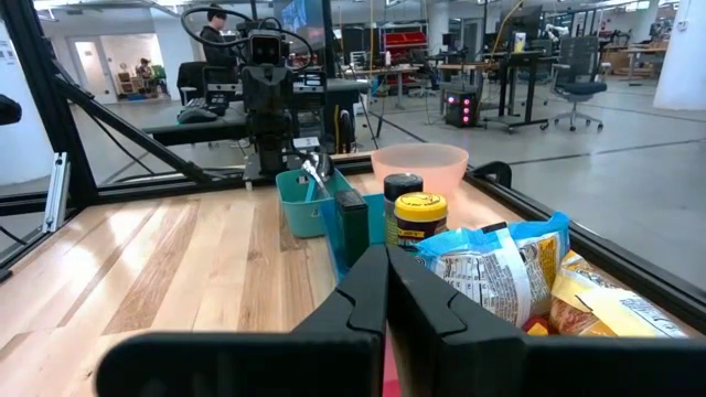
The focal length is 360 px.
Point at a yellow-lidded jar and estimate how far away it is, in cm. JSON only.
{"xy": [420, 207], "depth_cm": 32.0}
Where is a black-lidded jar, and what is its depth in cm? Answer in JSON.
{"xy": [403, 183], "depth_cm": 39.4}
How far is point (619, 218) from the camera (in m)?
2.433
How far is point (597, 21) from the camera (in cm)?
498.1
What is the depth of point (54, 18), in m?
4.095
